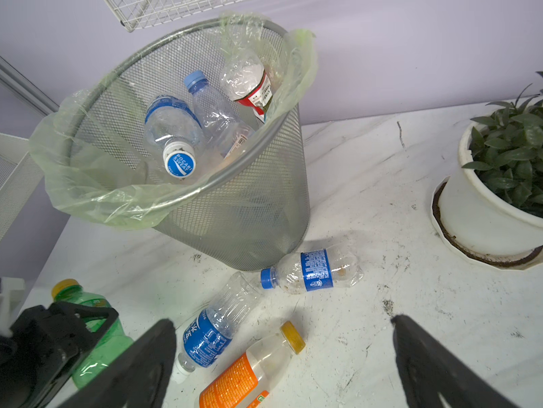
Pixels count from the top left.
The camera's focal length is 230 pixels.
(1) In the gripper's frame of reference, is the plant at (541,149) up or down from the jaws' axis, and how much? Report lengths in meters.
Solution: Up by 0.025 meters
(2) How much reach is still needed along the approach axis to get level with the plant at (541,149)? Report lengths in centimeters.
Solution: Approx. 16.1 centimeters
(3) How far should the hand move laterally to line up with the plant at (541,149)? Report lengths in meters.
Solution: Right by 0.265 meters
